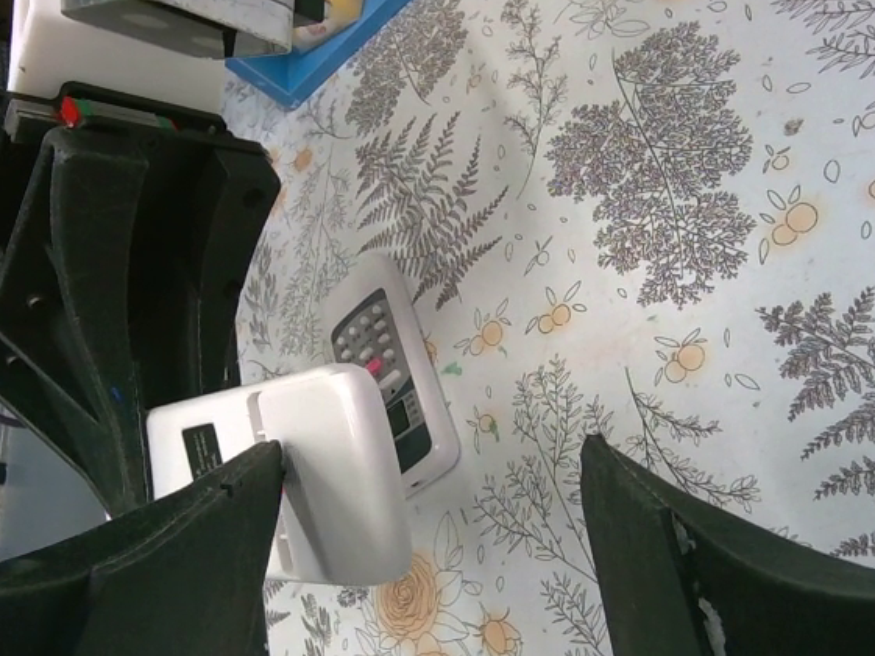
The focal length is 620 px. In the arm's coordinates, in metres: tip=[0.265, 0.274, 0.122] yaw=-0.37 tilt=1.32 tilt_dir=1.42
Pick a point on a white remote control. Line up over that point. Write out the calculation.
White remote control: pixel (371, 329)
Spot straight below the gripper: (431, 454)
Error right in the picture ≈ -0.118 m
Error up in the picture ≈ 0.103 m
Picture right, in the arm's axes = (cos(yaw), sin(yaw)) = (cos(-0.37), sin(-0.37)) = (0.932, -0.362)
Picture up, in the arm's axes = (-sin(yaw), cos(yaw)) = (0.362, 0.932)
Move = error right * picture right + error up * picture up = -0.118 * (0.932, -0.362) + 0.103 * (0.362, 0.932) = (-0.073, 0.139) m
New position = tip + move = (0.265, 0.274) + (-0.073, 0.139) = (0.192, 0.413) m
Length of the move = sqrt((-0.073)^2 + 0.139^2) = 0.157 m
Already lined up (within 0.02 m)? 0.157 >= 0.02, so no
